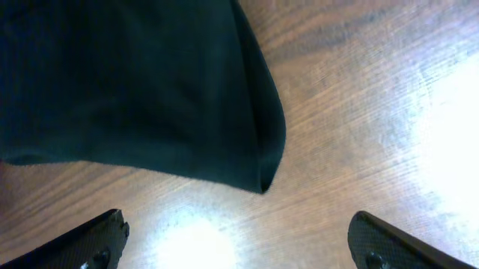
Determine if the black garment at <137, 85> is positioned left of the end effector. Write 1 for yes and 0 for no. 1
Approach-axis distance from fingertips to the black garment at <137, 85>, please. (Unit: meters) 0.077 meters.
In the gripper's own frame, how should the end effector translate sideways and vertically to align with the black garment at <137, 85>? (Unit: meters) Left by 0.063 meters and up by 0.036 meters.
